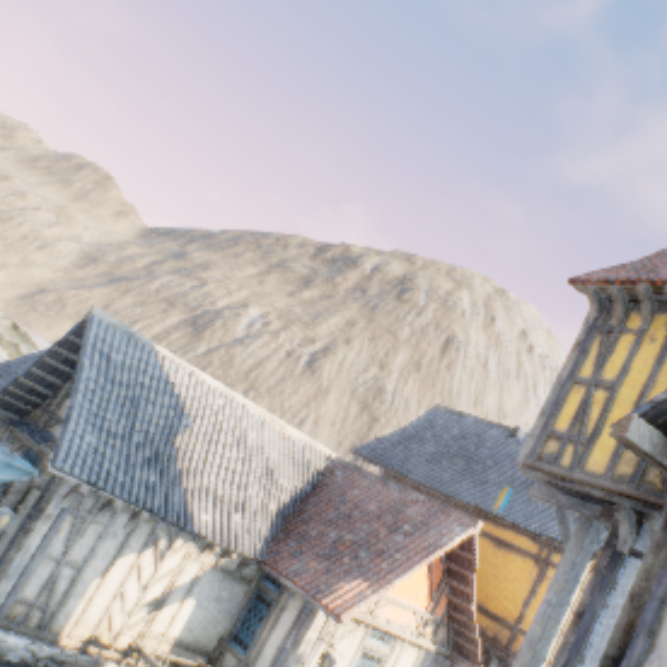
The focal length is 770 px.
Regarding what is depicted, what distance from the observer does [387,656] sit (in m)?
17.5

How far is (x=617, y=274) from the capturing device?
37.0 feet

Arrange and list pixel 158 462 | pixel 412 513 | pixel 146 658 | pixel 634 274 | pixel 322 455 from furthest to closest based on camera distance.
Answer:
pixel 322 455 > pixel 412 513 > pixel 158 462 > pixel 146 658 > pixel 634 274

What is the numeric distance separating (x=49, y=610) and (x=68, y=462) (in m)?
3.03

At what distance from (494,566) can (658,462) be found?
13.8 meters

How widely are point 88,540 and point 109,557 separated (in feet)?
2.02

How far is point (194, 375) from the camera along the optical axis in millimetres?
18631

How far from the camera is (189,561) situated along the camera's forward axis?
16931mm

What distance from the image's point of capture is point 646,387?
32.8 feet

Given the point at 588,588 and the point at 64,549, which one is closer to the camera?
the point at 588,588

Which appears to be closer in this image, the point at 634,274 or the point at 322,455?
the point at 634,274

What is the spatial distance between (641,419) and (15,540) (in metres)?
12.5

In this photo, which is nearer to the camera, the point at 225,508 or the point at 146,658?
the point at 146,658

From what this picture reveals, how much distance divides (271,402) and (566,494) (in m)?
70.1

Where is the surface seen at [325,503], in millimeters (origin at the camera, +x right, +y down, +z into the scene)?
(-121, 4283, 19301)

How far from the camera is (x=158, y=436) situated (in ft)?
55.9

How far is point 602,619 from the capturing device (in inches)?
369

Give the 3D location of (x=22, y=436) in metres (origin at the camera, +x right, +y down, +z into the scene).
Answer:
(-6.64, 2.28, 17.62)

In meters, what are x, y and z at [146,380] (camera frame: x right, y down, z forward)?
(-3.97, 1.07, 17.37)

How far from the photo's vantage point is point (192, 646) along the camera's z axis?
680 inches

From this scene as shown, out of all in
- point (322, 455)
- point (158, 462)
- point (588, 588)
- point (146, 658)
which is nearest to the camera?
point (588, 588)

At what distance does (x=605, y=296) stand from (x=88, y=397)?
1018 cm

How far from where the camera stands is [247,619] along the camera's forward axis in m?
17.4
